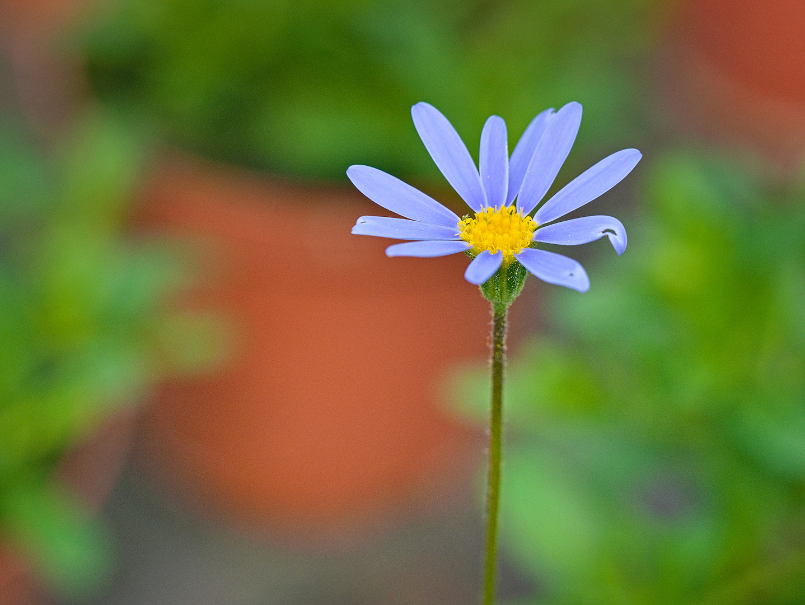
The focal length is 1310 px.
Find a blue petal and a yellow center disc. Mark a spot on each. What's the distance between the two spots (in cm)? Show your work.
Blue petal: pixel (399, 196), depth ≈ 14.7 cm
Yellow center disc: pixel (498, 231), depth ≈ 14.7 cm
Offset across the image ≈ 1.2 cm
Depth offset = 14.7 - 14.7 = 0.0 cm
Distance = √(offset across the image² + depth offset²) = √(1.2² + 0.0²) = 1.2 cm
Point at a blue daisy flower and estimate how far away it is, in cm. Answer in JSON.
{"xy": [499, 199], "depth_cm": 15.2}
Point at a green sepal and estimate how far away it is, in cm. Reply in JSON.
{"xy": [504, 283], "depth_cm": 14.1}
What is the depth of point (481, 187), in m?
0.15
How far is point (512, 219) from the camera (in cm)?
15.0
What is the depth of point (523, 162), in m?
0.15
